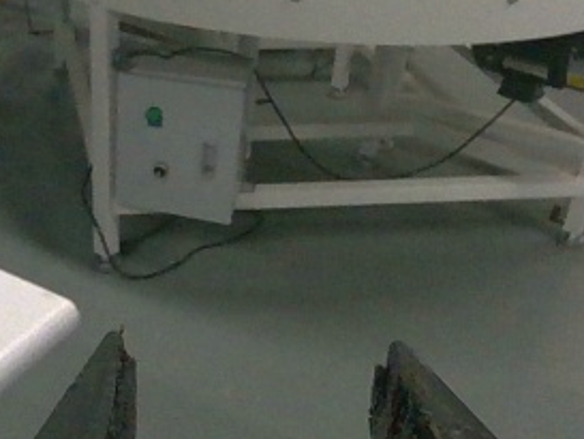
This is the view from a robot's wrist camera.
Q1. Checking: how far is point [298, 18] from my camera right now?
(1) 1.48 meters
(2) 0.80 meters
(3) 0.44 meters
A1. 1

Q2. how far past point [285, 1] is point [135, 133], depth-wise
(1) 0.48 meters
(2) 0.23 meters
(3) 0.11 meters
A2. 2

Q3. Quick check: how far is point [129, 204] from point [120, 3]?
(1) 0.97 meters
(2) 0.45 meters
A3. 2

